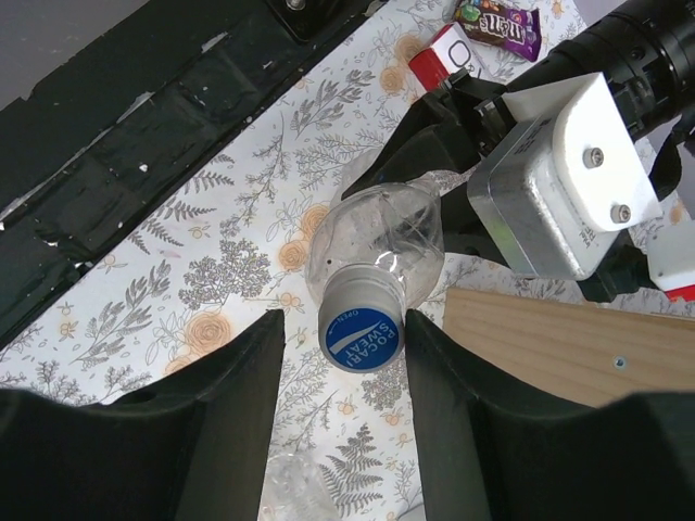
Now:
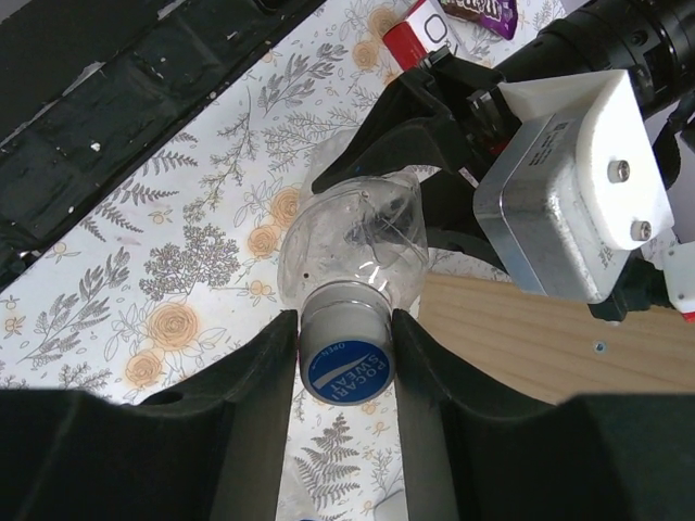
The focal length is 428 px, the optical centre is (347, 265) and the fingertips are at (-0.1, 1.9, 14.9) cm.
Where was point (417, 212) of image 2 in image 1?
[435, 217]
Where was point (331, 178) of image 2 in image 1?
[358, 187]
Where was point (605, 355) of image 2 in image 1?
[626, 371]
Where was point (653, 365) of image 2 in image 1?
[673, 381]
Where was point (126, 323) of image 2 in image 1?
[166, 330]
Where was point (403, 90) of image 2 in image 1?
[424, 107]
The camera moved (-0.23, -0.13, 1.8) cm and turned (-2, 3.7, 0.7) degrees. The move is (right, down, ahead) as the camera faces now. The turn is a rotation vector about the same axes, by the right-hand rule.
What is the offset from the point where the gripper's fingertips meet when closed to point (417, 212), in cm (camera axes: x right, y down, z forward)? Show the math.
Match in image 1: (435, 217)
Lens distortion: small
Corrected for the turn = (435, 217) rotated by (2, -3.7, -0.7) degrees = (406, 202)
Shift in x = 406 − 417 = -11 px
Pixels from centre = 406 − 347 = 59 px
Depth = (focal length × move right − pixels from centre × move ahead) ÷ shift = (428 × (-0.23) − 59 × 1.8) ÷ (-11) = (-98.44 − 106.2) ÷ (-11) = -204.64 ÷ (-11) = 18.6 cm
Right of the camera = (x − centre x) × depth ÷ focal length = (417 − 347) × 18.6 ÷ 428 = 3.0 cm
Down from the camera = (y − centre y) × depth ÷ focal length = (212 − 265) × 18.6 ÷ 428 = -2.3 cm
Offset = (right, down, depth) − fingertips = (3.0, -2.3, 18.6) − (-0.1, 1.9, 14.9) = (3.1, -4.2, 3.7) cm
Between the fingers? no
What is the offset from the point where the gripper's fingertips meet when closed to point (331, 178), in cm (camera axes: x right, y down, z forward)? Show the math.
Match in image 1: (358, 187)
Lens distortion: small
Corrected for the turn = (358, 187) rotated by (2, -3.7, -0.7) degrees = (329, 171)
Shift in y = 171 − 178 = -7 px, too small to triangulate
Depth ≈ 22.5 cm
Right of the camera = (x − centre x) × depth ÷ focal length = (331 − 347) × 22.5 ÷ 428 = -0.8 cm
Down from the camera = (y − centre y) × depth ÷ focal length = (178 − 265) × 22.5 ÷ 428 = -4.6 cm
Offset = (right, down, depth) − fingertips = (-0.8, -4.6, 22.5) − (-0.1, 1.9, 14.9) = (-0.7, -6.5, 7.6) cm
Between the fingers? no
